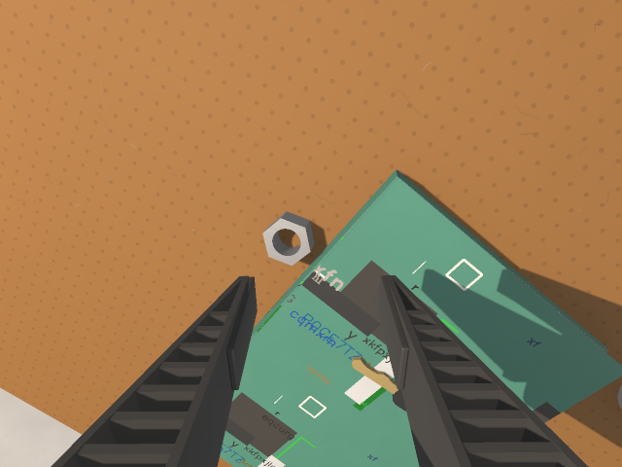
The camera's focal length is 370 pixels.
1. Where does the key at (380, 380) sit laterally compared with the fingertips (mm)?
right 39mm
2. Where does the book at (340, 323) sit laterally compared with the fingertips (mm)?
right 14mm
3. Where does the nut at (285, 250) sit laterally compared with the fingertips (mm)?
left 19mm
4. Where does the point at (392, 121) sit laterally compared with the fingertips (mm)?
right 39mm
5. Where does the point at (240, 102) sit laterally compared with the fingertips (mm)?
left 42mm
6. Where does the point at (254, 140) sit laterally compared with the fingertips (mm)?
left 35mm
